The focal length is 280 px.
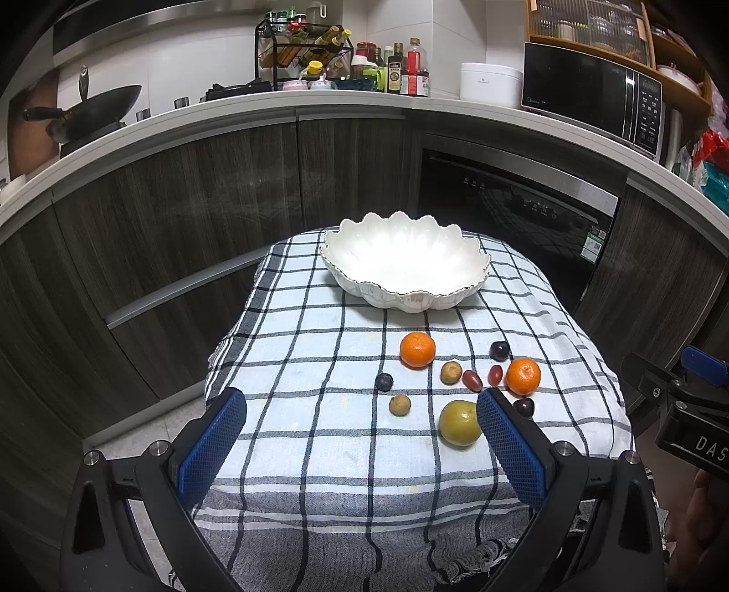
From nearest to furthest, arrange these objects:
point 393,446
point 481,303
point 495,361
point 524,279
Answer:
point 393,446, point 495,361, point 481,303, point 524,279

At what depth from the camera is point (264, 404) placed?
290 mm

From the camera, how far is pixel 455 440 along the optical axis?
0.782ft

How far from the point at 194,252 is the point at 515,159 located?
2.649 ft

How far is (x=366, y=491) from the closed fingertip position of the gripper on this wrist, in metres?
0.161

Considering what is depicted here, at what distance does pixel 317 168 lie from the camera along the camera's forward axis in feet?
2.116

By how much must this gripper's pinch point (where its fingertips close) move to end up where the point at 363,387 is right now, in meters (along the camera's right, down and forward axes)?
(0.003, 0.055, 0.185)

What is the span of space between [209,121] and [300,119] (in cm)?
21.7

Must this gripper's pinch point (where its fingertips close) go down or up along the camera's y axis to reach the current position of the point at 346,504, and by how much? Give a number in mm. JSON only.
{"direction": "down", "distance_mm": 142}

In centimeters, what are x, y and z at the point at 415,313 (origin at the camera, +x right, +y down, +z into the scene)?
(8.3, 0.6, 42.1)

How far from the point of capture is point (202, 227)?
54.3 cm

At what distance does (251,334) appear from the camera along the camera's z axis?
377 mm

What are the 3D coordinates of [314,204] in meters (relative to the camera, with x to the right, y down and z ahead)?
(-0.124, -0.281, 0.703)

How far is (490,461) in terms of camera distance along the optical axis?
0.235m

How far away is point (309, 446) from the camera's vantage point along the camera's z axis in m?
0.256

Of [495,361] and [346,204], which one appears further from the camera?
[346,204]

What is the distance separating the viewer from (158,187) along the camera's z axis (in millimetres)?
424

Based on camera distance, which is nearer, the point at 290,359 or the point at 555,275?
the point at 290,359

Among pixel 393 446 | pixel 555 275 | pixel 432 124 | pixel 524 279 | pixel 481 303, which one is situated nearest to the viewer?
pixel 393 446

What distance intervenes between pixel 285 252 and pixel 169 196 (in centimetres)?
29.5

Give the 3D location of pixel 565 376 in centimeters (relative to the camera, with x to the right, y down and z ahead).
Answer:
(28.7, 9.3, 30.9)

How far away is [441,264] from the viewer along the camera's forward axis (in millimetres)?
518

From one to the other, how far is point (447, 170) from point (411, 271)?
0.438 m

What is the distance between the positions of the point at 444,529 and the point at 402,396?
0.525 ft

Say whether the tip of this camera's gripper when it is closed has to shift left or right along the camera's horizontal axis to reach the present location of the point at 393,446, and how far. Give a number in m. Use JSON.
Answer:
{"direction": "right", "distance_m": 0.033}

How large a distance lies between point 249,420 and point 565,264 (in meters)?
0.729
